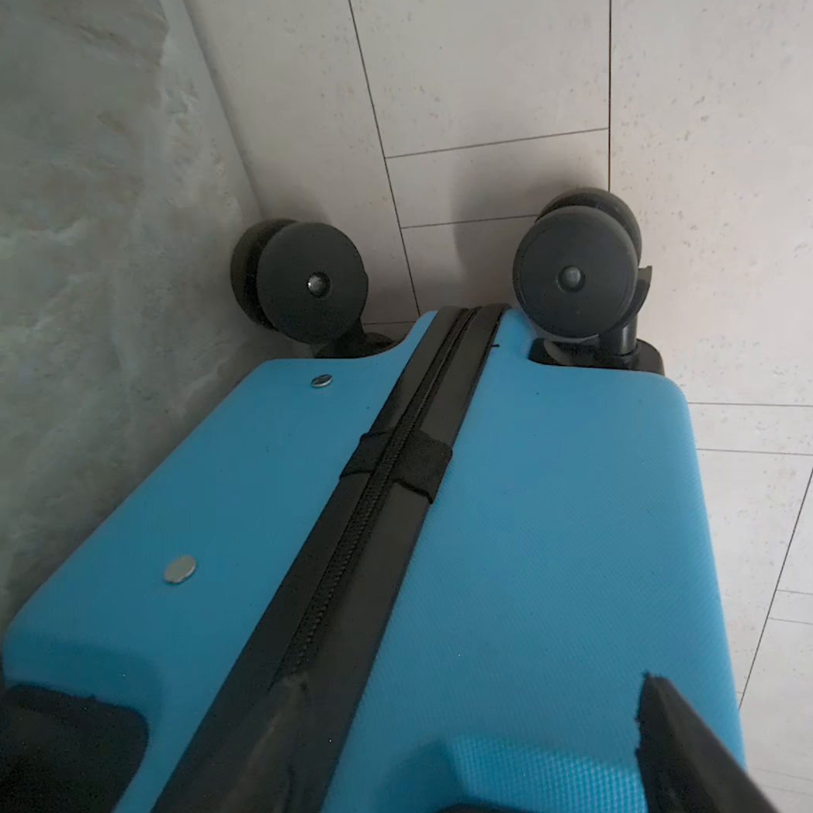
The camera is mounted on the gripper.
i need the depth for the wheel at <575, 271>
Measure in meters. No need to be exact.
Looks like 0.23 m.

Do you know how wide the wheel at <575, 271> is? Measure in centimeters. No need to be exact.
Around 5 cm across.

